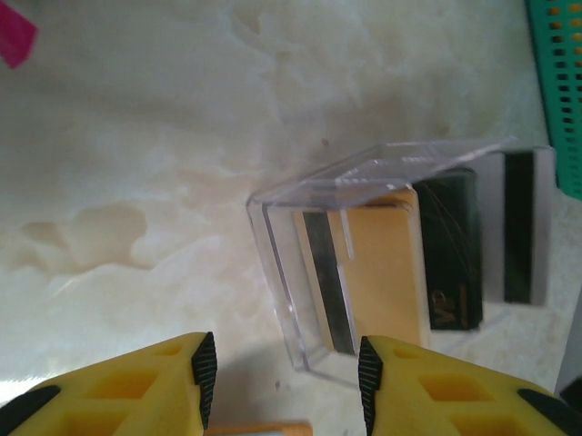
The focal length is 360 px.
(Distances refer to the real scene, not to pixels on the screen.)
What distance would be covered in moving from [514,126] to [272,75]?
0.238 meters

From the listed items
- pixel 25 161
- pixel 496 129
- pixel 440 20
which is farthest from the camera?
pixel 496 129

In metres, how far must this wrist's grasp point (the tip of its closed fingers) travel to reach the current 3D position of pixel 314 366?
0.131

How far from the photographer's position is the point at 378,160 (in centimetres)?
19.2

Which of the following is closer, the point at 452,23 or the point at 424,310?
the point at 424,310

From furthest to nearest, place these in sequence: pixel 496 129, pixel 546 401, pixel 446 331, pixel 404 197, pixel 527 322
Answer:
1. pixel 527 322
2. pixel 496 129
3. pixel 446 331
4. pixel 404 197
5. pixel 546 401

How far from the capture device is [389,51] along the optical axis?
20.0 cm

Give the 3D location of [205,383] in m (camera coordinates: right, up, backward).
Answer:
(-0.019, -0.038, -0.084)

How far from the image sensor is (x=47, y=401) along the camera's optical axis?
0.193 feet

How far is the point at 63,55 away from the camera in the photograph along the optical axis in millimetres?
117

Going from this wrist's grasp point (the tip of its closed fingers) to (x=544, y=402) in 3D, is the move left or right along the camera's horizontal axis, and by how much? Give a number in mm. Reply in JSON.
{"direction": "right", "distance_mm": 43}

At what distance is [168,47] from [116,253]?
3.21 inches

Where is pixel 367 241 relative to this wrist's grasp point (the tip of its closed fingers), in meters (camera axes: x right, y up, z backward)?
(0.037, 0.025, -0.069)

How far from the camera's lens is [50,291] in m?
0.128

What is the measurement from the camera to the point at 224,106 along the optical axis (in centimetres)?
15.2

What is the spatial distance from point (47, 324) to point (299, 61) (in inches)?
5.99

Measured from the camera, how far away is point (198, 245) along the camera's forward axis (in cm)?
15.7

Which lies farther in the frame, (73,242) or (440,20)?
(440,20)

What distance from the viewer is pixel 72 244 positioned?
129 mm

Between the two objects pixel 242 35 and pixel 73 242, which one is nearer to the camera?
pixel 73 242

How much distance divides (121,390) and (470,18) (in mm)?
283

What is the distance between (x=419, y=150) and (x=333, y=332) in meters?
0.110

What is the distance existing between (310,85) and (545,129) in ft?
0.908

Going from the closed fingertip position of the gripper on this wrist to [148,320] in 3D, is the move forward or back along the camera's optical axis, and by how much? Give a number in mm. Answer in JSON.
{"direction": "forward", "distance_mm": 57}

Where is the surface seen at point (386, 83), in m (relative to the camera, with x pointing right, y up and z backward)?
(0.058, 0.079, -0.203)

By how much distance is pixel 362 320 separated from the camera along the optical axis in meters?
0.182

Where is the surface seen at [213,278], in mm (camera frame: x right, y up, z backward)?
(-33, -26, -164)
